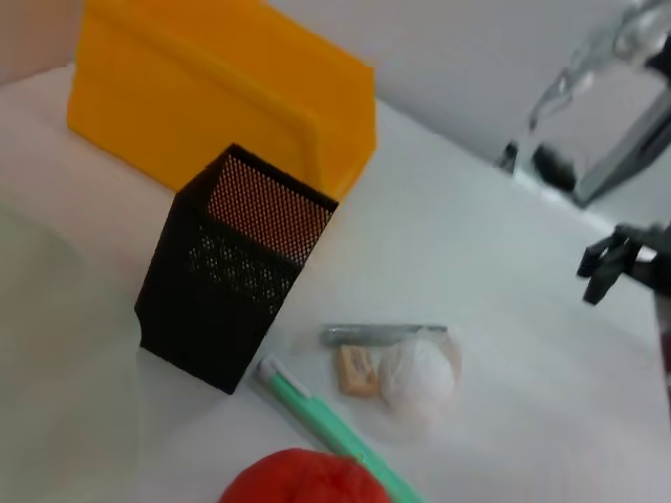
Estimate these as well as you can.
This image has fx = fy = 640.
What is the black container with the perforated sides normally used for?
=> It is normally used to hold pens and other small desk items.
Check: the spot at [221, 94] nearer than 84 cm to camera?
=> yes
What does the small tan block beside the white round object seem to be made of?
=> Probably wood.
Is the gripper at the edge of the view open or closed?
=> It looks open.
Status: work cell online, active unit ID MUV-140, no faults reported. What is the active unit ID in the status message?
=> The active unit ID is MUV-140.
